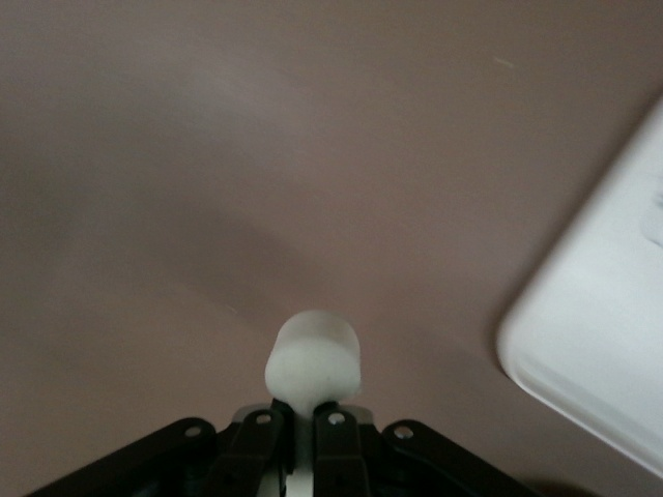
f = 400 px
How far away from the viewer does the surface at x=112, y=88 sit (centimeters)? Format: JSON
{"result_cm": 27.8}

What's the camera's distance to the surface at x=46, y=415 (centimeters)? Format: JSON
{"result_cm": 31.5}

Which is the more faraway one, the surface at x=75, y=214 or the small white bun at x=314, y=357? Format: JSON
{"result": "surface at x=75, y=214"}

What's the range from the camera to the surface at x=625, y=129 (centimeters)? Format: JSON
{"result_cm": 24.0}

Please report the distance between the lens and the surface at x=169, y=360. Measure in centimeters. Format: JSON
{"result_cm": 29.5}

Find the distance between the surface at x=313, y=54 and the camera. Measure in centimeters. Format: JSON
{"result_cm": 25.8}

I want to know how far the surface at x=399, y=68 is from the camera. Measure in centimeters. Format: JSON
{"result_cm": 25.2}

